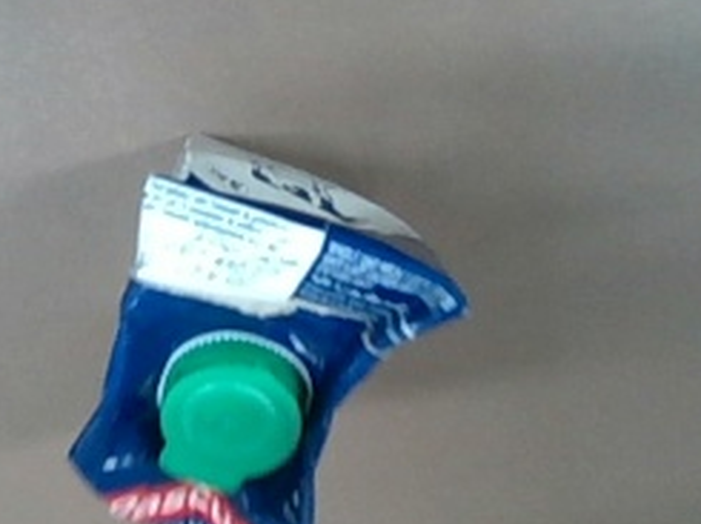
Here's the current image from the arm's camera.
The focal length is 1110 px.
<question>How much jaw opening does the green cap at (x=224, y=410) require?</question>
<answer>1.2 inches</answer>
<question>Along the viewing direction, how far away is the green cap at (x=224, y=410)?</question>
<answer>9.3 inches</answer>
